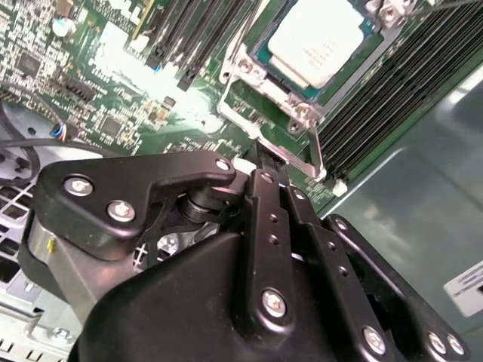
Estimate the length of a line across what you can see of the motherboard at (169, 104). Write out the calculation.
Real span ~ 26.9 cm
Edge pixels: (23, 104), (432, 104)
Span in the image = 432 - 23 = 409 px
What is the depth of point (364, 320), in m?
0.072
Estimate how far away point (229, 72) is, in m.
0.184
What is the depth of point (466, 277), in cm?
12.8
